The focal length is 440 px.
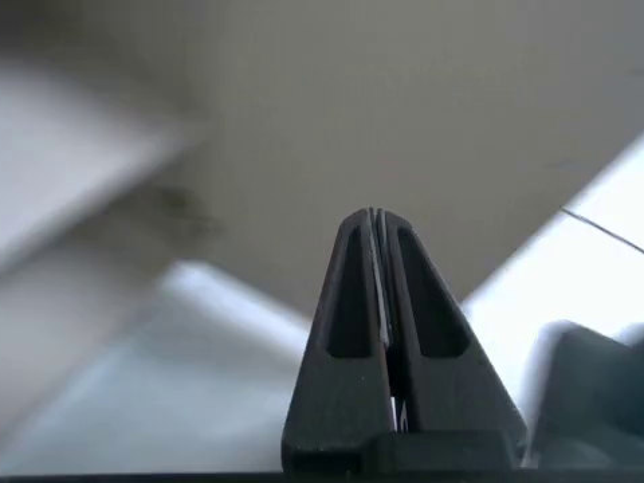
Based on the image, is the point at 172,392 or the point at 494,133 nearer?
the point at 494,133

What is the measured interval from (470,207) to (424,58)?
0.172 m

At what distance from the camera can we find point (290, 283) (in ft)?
2.366

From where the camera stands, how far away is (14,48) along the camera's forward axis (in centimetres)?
50.6

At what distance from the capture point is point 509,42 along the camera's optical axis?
1.219ft

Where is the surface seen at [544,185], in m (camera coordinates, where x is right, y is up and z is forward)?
(0.229, 0.057, 0.442)

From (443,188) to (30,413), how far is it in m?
0.661

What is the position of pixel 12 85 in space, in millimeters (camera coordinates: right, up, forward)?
(-325, 165, 480)

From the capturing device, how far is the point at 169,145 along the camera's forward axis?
55.3 centimetres

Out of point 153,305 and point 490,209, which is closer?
point 490,209

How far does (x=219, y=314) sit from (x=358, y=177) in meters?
0.433

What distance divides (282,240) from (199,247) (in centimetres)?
17.0

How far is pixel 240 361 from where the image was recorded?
784 millimetres

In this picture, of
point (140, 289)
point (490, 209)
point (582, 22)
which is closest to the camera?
point (582, 22)

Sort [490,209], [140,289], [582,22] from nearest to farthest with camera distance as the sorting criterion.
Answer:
[582,22] < [490,209] < [140,289]

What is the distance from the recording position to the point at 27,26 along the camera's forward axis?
52.5 centimetres

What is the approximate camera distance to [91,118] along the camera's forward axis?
1.621ft

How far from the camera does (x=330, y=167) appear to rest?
0.536 metres

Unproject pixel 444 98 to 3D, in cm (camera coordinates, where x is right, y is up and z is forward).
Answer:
(12.1, 14.0, 42.8)

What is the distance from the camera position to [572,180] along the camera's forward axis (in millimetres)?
425

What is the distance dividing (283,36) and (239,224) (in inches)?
11.54

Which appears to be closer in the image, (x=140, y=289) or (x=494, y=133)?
(x=494, y=133)

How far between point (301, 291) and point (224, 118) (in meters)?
0.306
